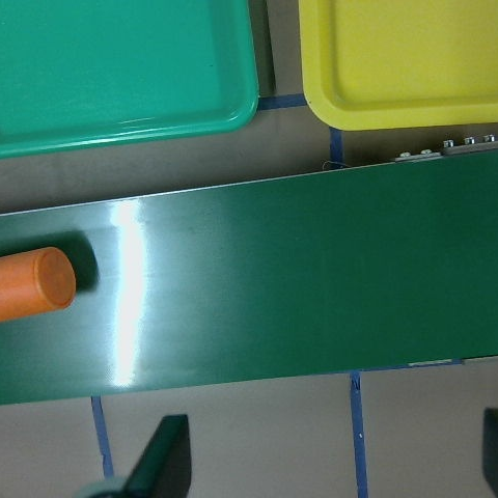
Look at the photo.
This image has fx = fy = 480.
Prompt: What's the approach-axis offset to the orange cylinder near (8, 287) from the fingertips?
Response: Counting only the direction the gripper points, the orange cylinder near (8, 287) is ahead of the jaw tips by 17.2 cm.

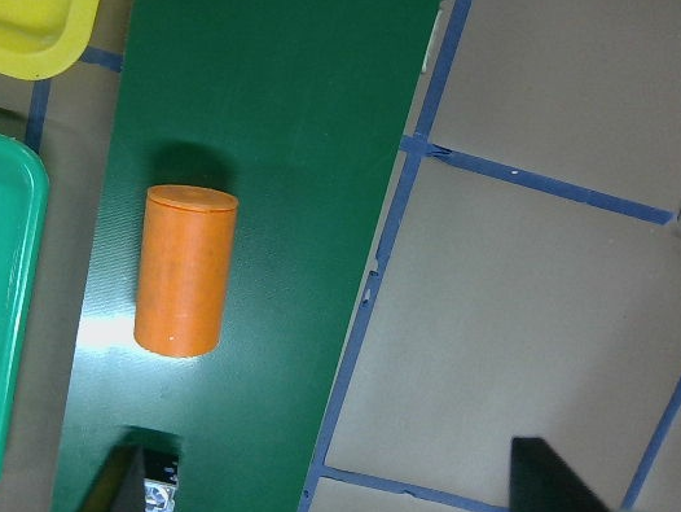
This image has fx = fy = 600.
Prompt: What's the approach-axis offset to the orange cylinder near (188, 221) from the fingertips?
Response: Counting only the direction the gripper points, the orange cylinder near (188, 221) is ahead of the jaw tips by 13.3 cm.

